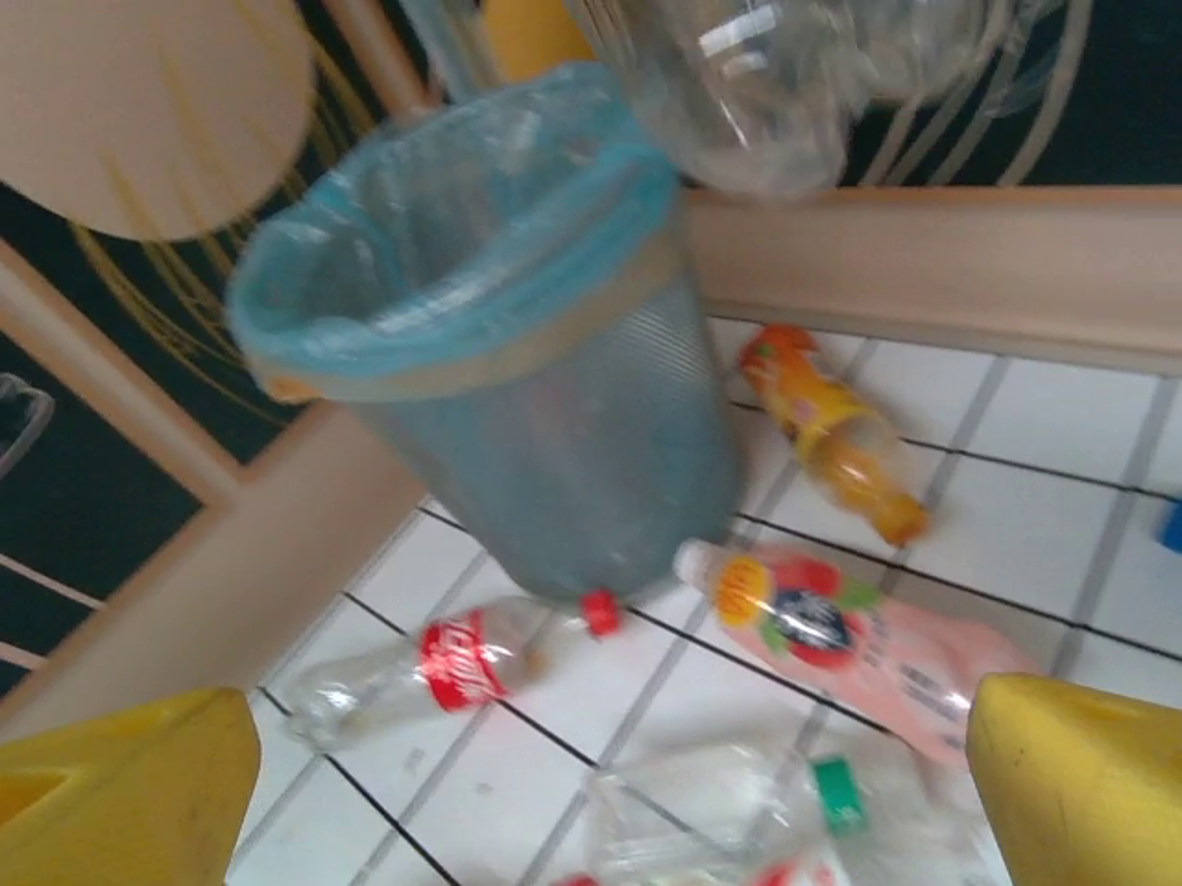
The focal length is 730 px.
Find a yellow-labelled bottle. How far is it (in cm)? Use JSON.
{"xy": [852, 453], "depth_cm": 47.3}
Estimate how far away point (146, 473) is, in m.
0.579
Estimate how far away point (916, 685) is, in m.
0.348
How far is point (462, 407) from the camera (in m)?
0.360
